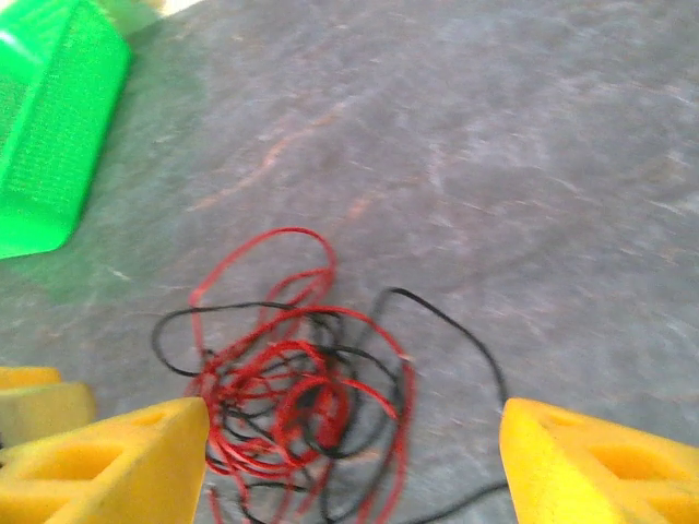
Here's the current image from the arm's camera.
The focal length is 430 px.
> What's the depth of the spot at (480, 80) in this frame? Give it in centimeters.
30.9 cm
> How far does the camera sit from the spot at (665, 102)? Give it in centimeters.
24.6 cm
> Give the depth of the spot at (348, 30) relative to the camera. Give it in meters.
0.394 m
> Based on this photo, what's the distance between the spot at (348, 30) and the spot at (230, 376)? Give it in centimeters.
32.1 cm
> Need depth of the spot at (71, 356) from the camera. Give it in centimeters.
41.6 cm
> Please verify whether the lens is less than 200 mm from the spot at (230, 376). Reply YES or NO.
NO
